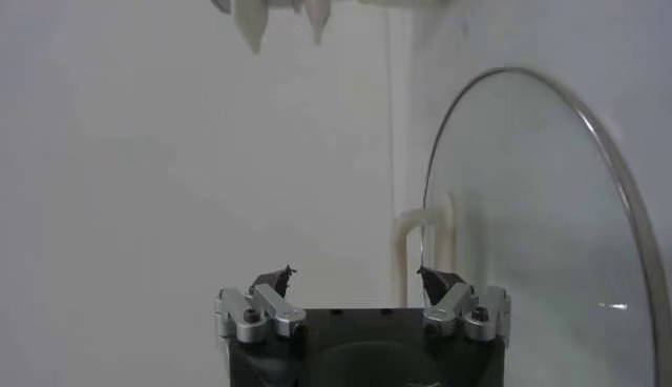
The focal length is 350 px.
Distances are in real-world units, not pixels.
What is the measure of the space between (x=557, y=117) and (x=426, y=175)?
20.8 cm

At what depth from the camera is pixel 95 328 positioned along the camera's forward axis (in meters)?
0.548

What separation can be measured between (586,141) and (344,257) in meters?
0.463

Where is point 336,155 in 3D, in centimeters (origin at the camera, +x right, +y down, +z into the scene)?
(-0.2, -6.9, 59.8)

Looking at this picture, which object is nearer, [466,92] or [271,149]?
[466,92]

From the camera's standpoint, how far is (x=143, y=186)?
565 millimetres

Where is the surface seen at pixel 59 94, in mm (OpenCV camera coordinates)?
(-456, -165, 560)

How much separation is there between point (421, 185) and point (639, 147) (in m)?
0.275

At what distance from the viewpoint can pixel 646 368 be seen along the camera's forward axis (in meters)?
0.137

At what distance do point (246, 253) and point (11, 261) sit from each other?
36.4 centimetres

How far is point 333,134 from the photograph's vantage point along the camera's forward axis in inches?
23.57

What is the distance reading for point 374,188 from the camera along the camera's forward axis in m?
0.601

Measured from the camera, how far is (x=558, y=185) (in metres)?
0.184

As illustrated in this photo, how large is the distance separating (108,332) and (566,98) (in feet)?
2.198

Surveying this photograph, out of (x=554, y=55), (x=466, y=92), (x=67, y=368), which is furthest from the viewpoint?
(x=67, y=368)

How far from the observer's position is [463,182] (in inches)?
11.80

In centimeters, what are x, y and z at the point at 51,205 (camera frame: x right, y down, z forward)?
(-46.0, 1.7, 55.0)

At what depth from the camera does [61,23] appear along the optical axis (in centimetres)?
56.4

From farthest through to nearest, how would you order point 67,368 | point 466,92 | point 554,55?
point 67,368 > point 466,92 > point 554,55

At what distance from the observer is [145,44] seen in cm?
57.4

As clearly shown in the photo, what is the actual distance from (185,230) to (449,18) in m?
0.489

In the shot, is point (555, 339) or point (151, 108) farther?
point (151, 108)

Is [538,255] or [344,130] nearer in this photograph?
[538,255]
